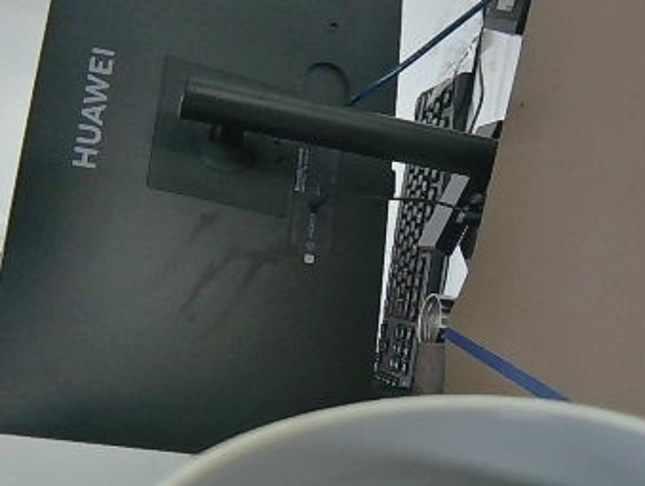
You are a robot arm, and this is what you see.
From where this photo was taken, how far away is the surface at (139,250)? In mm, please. 728 mm.
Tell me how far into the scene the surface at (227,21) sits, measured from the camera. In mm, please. 814 mm.
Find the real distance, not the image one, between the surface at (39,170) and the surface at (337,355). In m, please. 0.287 m.
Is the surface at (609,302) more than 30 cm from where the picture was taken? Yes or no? Yes.
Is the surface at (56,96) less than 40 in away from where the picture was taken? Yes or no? Yes.
